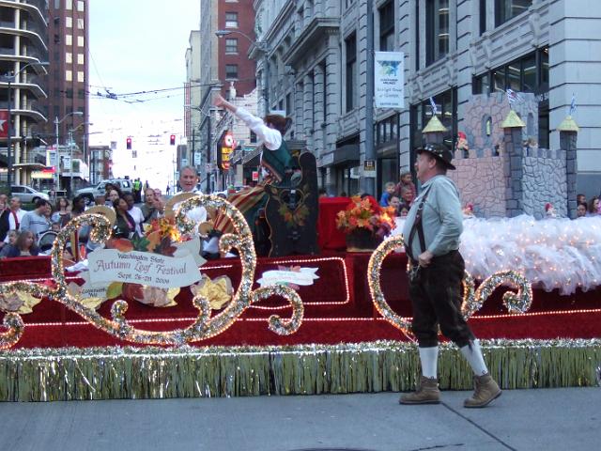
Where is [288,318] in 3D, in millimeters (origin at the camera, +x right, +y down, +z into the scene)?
(-93, 736, 6957)

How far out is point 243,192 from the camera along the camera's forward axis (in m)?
7.99

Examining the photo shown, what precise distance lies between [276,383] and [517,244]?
89.1 inches

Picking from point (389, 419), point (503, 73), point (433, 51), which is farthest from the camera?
point (433, 51)

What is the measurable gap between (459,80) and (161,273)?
1952 centimetres

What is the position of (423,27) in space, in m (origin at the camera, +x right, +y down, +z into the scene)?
(4.00, -6.40, 28.33)

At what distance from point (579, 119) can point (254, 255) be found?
13.4 m

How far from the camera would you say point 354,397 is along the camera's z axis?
6.53m

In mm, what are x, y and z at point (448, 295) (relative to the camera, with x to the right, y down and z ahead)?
(1017, 481, 6016)

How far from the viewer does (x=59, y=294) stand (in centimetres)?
671

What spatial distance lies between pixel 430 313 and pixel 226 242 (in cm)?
167

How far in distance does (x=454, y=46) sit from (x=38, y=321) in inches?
813

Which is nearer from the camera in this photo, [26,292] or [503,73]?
[26,292]

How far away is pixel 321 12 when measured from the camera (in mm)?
42594

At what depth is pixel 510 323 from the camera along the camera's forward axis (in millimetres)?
7066

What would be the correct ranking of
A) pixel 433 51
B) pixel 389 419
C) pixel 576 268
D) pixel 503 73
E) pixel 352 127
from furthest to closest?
pixel 352 127
pixel 433 51
pixel 503 73
pixel 576 268
pixel 389 419

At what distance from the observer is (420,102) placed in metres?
29.0

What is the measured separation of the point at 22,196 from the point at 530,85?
34.8m

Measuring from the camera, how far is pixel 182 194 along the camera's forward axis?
7301 mm

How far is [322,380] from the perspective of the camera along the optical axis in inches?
261

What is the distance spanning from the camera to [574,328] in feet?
23.4

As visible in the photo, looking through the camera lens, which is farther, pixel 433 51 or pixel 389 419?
pixel 433 51

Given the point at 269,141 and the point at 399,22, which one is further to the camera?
the point at 399,22
